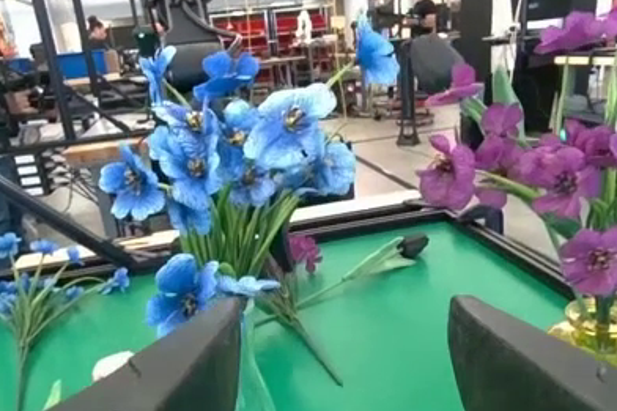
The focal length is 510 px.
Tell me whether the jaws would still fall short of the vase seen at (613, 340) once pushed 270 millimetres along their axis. no
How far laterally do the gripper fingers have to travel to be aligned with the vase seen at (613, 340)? About 209 millimetres to the right, I think.
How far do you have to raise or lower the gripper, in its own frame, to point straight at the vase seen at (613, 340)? Move 133 millimetres down.
